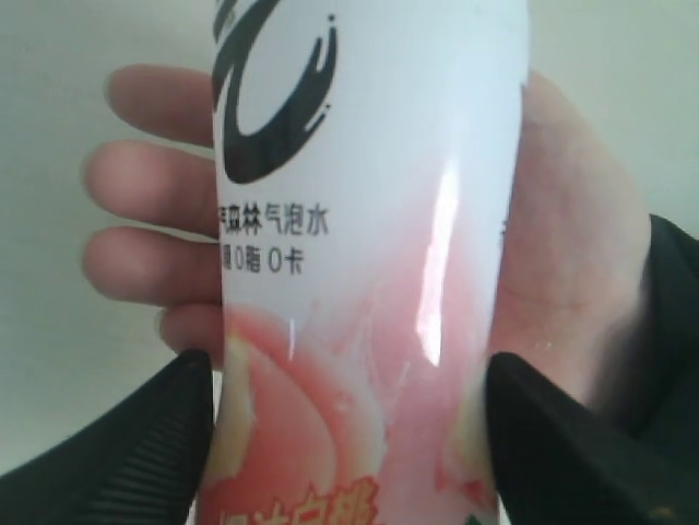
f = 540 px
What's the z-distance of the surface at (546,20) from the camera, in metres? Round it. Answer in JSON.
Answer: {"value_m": 0.24}
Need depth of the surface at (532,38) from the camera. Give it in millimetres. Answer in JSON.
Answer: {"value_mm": 238}
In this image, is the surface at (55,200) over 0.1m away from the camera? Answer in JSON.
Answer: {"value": true}
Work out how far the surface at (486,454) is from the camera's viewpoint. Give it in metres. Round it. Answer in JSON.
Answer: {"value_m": 0.10}
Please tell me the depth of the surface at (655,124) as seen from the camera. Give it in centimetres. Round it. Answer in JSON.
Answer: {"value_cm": 25}
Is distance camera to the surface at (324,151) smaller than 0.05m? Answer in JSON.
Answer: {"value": false}
